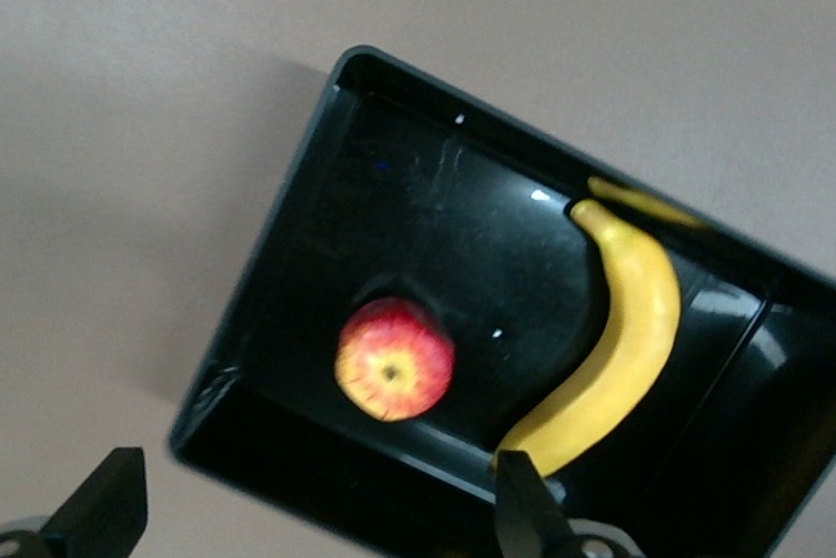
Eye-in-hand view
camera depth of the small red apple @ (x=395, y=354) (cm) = 34
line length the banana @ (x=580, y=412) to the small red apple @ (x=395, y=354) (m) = 0.13
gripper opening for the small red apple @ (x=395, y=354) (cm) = 7
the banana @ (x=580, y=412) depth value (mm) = 367
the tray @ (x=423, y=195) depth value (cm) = 39
